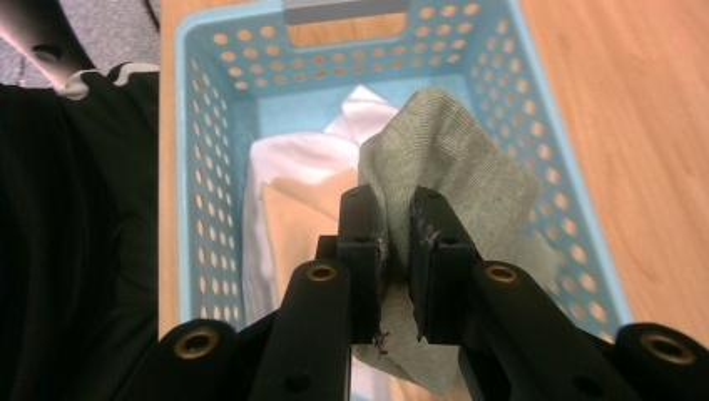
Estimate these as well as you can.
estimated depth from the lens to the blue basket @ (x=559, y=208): 20.4cm
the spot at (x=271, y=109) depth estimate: 29.1cm
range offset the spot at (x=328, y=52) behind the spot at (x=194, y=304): 8.4cm
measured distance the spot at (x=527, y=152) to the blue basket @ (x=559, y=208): 4.1cm
